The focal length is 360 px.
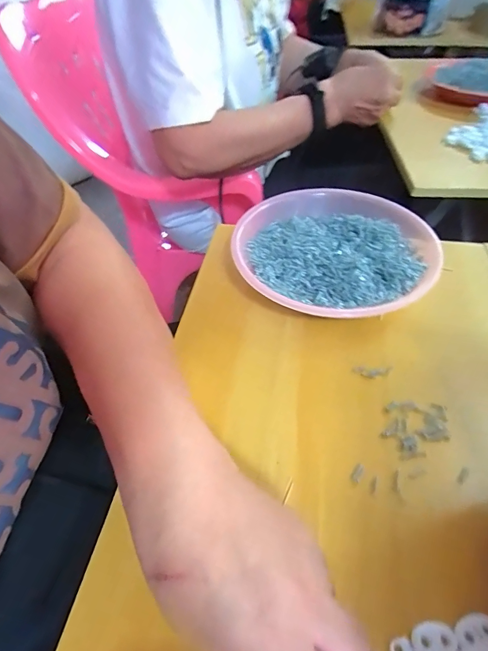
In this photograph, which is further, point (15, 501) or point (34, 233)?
point (34, 233)

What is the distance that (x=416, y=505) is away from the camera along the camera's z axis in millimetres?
218

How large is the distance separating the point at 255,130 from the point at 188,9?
0.178 m

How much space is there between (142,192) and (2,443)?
21.63 inches

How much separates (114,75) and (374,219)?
1.755ft

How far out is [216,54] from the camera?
529 millimetres

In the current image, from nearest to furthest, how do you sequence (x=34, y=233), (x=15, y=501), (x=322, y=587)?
(x=322, y=587)
(x=15, y=501)
(x=34, y=233)

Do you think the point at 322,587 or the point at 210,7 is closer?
the point at 322,587

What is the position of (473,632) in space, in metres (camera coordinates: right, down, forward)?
(0.119, 0.158, 0.170)

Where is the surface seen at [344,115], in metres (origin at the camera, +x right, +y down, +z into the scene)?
(0.153, -0.314, 0.579)

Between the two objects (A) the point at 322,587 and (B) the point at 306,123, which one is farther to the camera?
(B) the point at 306,123

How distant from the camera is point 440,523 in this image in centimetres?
21.2

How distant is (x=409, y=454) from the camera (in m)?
0.241

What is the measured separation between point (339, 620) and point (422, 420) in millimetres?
159

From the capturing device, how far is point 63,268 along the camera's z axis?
239 millimetres

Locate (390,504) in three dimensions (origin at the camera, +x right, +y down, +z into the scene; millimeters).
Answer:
(93, 114, 217)

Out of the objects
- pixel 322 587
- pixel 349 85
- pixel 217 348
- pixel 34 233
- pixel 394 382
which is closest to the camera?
pixel 322 587

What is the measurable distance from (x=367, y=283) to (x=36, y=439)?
282 millimetres

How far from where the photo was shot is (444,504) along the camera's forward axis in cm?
21.9

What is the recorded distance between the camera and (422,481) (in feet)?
0.751

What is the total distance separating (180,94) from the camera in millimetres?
469

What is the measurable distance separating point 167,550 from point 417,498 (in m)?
0.167

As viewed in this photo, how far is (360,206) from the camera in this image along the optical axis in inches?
15.94
